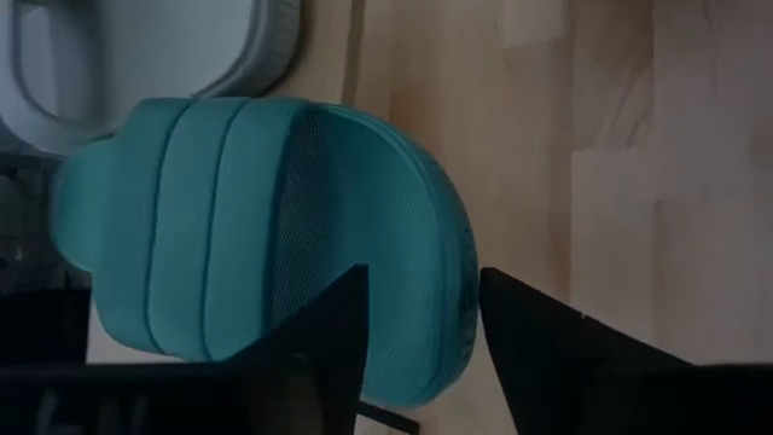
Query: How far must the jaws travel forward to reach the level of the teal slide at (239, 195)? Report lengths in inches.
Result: Roughly 0.9 in ahead of the tips.
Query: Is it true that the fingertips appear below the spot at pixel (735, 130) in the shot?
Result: Yes.
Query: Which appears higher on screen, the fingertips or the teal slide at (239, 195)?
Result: In the image, the teal slide at (239, 195) appears higher than the fingertips.
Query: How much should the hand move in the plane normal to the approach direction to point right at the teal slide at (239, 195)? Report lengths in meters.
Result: Go 0.058 m left and 0.020 m up.
